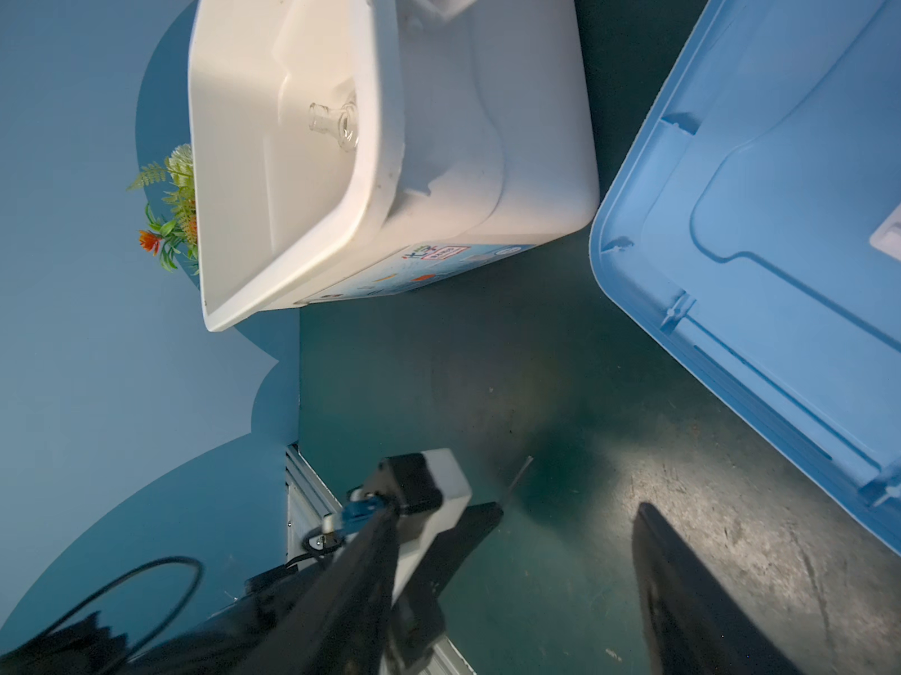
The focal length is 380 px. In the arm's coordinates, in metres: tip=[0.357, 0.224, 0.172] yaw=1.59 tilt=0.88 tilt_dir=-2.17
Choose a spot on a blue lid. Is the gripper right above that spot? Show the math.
Blue lid: at (816, 240)
Spot straight below the gripper: (706, 406)
Gap right in the picture ≈ 0.049 m
Gap up in the picture ≈ 0.079 m
Picture right, in the arm's axes = (cos(yaw), sin(yaw)) = (cos(1.59), sin(1.59)) = (-0.019, 1.000)
Picture up, in the arm's axes = (-sin(yaw), cos(yaw)) = (-1.000, -0.019)
Move = gap right × picture right + gap up × picture up = 0.049 × (-0.019, 1.000) + 0.079 × (-1.000, -0.019) = (-0.080, 0.047) m
Target = tip + move = (0.357, 0.224) + (-0.080, 0.047) = (0.277, 0.271) m
Length of the move = √((-0.080)² + 0.047²) = 0.093 m
Lined up (within 0.02 m)? 0.093 ≥ 0.02, so no
